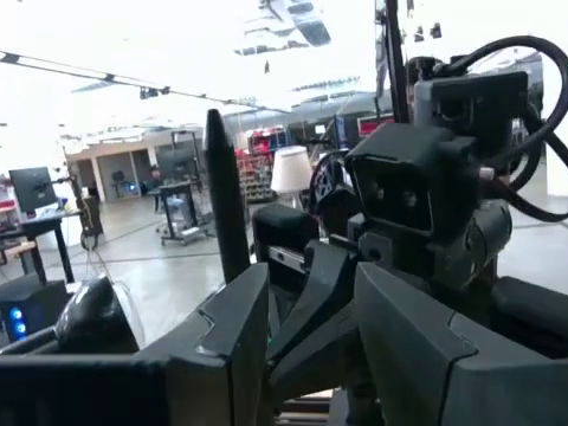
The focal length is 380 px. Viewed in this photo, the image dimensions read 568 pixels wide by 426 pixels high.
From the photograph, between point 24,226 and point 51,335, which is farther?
point 24,226

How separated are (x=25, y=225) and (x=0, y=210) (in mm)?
464

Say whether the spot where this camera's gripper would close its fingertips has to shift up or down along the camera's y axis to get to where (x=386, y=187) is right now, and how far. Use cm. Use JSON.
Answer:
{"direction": "up", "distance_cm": 3.3}

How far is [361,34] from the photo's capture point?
510.0 centimetres

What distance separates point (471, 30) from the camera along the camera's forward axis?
443.5cm

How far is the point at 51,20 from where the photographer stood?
151.19 inches

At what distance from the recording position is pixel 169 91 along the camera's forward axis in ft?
17.63

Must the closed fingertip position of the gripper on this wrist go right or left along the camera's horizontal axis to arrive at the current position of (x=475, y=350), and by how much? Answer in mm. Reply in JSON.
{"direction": "right", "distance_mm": 20}

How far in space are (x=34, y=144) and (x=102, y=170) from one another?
2.925 feet

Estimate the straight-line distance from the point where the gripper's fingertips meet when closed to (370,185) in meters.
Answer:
0.11

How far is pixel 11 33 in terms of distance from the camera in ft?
11.53

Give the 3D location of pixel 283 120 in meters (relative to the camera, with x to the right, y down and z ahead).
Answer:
(-0.007, -1.343, 5.562)

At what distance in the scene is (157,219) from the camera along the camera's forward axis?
610.2 centimetres

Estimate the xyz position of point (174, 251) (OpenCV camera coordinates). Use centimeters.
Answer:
(-160.0, 56.4, 560.8)

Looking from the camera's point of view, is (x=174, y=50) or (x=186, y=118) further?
(x=186, y=118)

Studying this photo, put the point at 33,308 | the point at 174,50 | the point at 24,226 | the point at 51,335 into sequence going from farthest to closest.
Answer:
the point at 174,50
the point at 24,226
the point at 33,308
the point at 51,335

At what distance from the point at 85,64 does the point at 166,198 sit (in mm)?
2217

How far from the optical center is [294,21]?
16.154 feet

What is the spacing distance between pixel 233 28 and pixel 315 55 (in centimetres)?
115.3

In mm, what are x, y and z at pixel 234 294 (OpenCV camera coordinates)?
(-11, 18, 83)

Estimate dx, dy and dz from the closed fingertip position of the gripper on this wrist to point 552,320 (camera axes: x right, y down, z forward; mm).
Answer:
(101, 25, 48)

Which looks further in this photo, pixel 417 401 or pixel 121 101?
pixel 121 101

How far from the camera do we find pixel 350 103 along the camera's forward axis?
5.28m

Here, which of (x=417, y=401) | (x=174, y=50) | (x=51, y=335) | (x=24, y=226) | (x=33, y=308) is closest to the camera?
(x=417, y=401)

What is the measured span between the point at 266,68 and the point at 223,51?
643 mm

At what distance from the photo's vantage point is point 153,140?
5738mm

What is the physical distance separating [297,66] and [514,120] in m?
5.53
